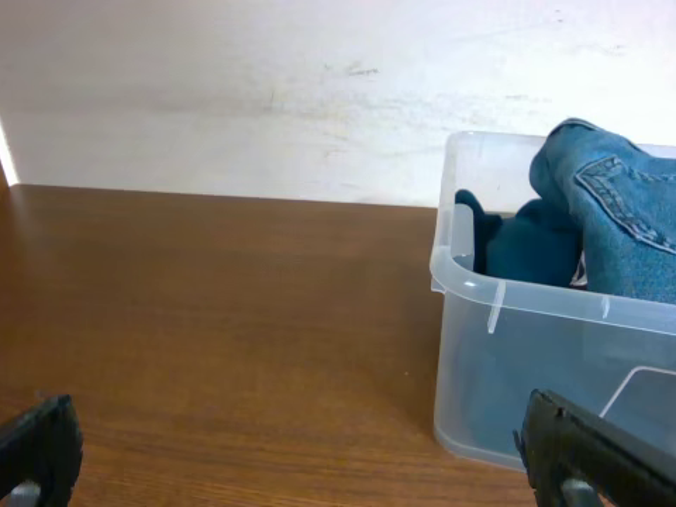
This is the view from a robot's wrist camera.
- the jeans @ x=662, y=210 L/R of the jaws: right
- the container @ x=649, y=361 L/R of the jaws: right
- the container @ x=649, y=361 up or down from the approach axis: down
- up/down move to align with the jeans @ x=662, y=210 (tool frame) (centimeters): down by 2.4
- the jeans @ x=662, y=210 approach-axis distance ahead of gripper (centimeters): 18.6
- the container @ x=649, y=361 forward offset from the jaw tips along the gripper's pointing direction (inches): 3.6
